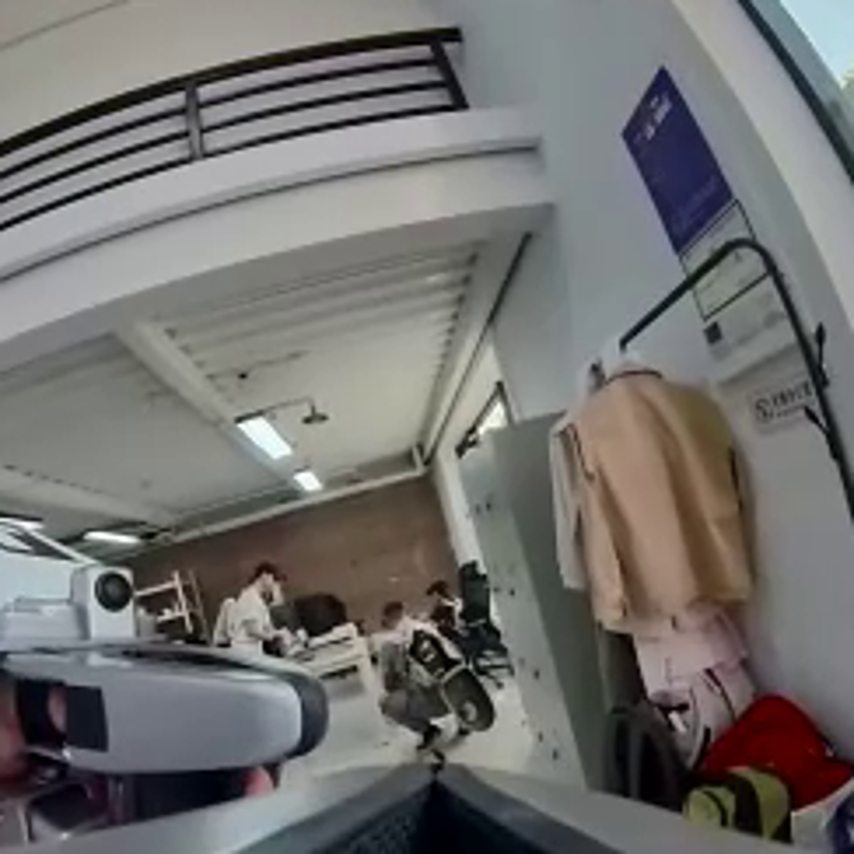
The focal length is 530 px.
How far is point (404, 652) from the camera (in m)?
3.839
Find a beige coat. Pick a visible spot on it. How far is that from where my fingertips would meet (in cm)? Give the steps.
Where the fingertips would meet: pixel (423, 758), depth ≈ 10.7 cm
Beige coat: pixel (649, 463), depth ≈ 147.5 cm
Forward = object depth − fingertip depth = 147.5 − 10.7 = 136.8 cm
Right of the fingertips ≈ 56.4 cm
Down from the fingertips ≈ -18.7 cm
Total distance = √(forward² + right² + down²) = √(136.8² + 56.4² + (-18.7)²) = 149.1 cm
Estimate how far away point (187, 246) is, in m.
1.888
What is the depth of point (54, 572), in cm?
21.0
